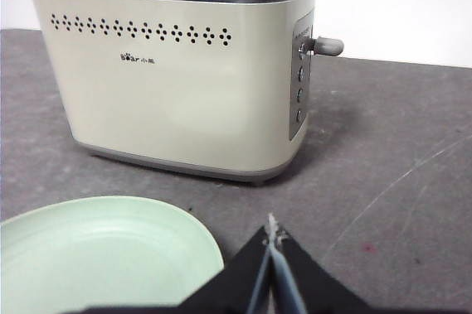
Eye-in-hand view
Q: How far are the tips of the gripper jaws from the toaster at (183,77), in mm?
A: approx. 215 millimetres
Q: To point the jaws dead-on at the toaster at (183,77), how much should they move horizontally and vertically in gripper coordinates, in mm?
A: left: 73 millimetres, up: 26 millimetres
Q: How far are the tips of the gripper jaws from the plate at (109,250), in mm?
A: approx. 204 millimetres
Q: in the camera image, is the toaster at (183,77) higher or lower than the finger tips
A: higher
